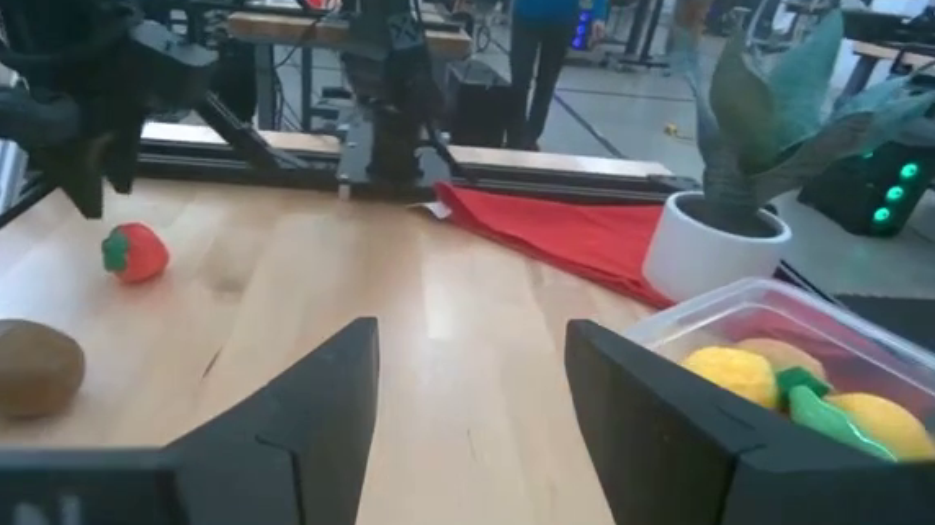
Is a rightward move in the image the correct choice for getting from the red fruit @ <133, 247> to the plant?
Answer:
yes
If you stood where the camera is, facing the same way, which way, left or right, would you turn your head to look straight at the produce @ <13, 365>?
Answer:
left
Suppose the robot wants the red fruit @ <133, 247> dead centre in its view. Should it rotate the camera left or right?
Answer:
left
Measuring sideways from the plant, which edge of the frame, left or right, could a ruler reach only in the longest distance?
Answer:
left
